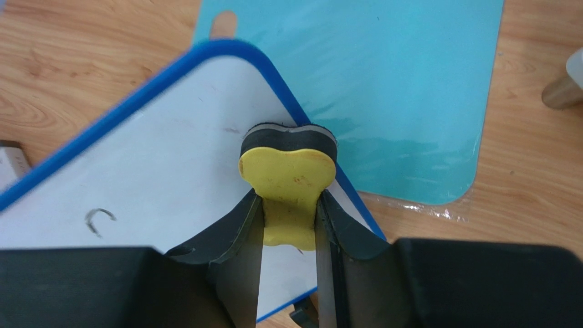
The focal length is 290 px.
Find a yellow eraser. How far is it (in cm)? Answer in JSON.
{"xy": [287, 167], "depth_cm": 11.3}
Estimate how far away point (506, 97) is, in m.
0.244
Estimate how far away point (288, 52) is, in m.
0.301
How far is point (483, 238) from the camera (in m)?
0.237
